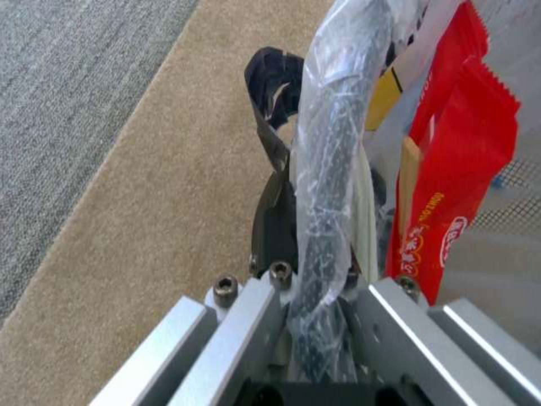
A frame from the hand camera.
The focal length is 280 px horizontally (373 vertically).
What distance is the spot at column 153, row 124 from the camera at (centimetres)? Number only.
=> 42.5
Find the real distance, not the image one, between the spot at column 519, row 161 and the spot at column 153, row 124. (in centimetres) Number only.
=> 43.1
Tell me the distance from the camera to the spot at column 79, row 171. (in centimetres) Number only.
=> 39.6
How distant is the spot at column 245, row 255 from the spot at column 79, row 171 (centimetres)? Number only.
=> 25.9
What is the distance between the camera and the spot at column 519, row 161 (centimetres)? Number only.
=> 19.2
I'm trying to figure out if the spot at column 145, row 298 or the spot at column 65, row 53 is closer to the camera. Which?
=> spot at column 145, row 298
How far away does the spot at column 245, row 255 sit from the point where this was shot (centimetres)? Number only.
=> 37.9
